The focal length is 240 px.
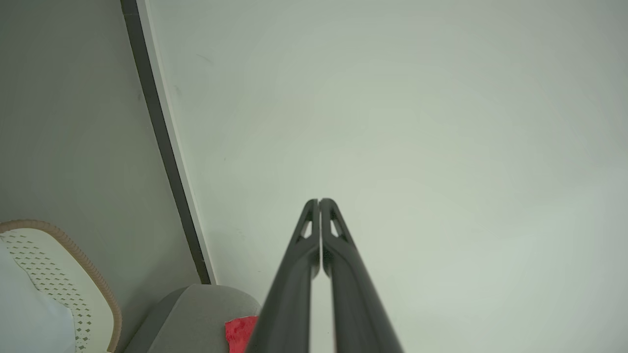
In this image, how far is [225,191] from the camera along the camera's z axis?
0.798 m

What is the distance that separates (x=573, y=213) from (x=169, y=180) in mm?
1377

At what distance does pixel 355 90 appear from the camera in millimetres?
641

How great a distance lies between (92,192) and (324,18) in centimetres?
66.3

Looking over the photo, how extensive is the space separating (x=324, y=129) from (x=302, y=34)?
9.63 inches

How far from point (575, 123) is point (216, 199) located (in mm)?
1123

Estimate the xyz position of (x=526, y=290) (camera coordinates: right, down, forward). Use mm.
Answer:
(889, 436, 958)

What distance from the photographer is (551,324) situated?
1055mm

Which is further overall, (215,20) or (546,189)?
(546,189)

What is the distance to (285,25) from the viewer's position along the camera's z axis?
0.575m

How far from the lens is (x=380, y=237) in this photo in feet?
2.838

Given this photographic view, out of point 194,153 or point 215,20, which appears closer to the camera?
point 215,20

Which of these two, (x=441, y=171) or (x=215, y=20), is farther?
(x=441, y=171)

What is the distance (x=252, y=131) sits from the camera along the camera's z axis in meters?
0.700

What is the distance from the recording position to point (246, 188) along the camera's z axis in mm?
788

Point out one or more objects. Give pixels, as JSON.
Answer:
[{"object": "jersey", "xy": [240, 333]}]

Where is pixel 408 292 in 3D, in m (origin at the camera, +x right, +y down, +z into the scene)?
(0.397, 0.446, 0.989)

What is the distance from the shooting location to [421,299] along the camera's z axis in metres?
1.008
